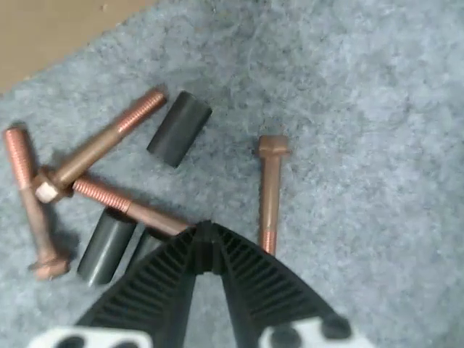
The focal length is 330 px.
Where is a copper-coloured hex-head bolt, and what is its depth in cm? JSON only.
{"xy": [51, 188], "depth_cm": 15.3}
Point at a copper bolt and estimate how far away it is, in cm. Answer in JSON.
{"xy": [272, 146], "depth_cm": 16.5}
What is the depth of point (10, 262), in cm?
17.0
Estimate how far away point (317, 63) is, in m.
0.176
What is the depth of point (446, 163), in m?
0.188
